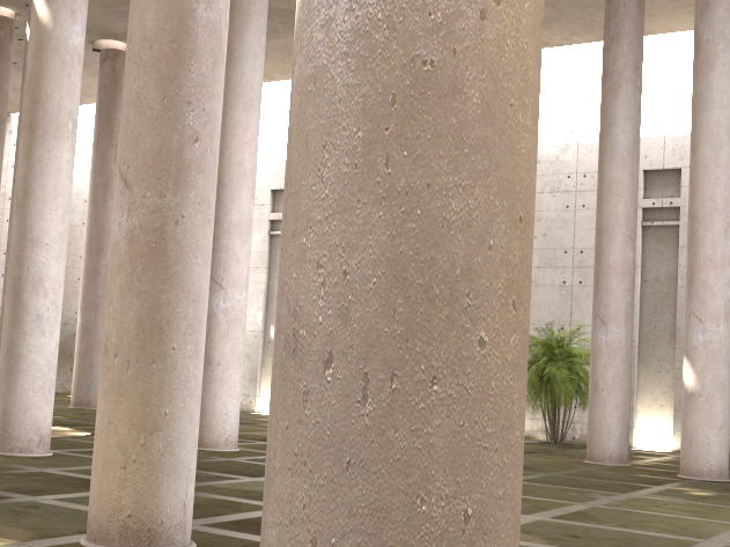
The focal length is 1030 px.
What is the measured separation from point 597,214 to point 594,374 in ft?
10.5

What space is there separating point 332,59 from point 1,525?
6458 mm

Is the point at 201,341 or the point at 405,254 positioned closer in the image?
the point at 405,254

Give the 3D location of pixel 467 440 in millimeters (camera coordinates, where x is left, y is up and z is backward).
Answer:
(-287, -466, -2890)

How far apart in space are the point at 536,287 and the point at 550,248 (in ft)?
3.80

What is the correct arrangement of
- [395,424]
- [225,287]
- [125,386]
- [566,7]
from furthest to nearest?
1. [566,7]
2. [225,287]
3. [125,386]
4. [395,424]

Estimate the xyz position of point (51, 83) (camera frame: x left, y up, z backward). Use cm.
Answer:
(447, 271, -1443)

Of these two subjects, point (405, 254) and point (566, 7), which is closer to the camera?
point (405, 254)

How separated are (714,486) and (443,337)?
15343 mm

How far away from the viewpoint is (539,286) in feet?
95.0

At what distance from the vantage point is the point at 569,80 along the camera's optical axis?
2922cm

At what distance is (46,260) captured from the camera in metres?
14.2

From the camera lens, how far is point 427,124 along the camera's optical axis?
9.61 ft

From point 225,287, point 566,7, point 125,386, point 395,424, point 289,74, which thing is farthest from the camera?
point 289,74

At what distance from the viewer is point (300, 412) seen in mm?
2965

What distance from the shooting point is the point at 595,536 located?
1009 cm

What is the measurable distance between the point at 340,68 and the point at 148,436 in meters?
5.09

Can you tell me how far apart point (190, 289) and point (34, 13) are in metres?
8.62

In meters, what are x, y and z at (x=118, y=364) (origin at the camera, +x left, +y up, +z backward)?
(1.85, -0.69, -7.60)

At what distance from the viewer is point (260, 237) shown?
3393 centimetres

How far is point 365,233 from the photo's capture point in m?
2.92

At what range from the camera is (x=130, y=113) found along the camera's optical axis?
7855 millimetres

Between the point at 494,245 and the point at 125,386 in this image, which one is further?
the point at 125,386
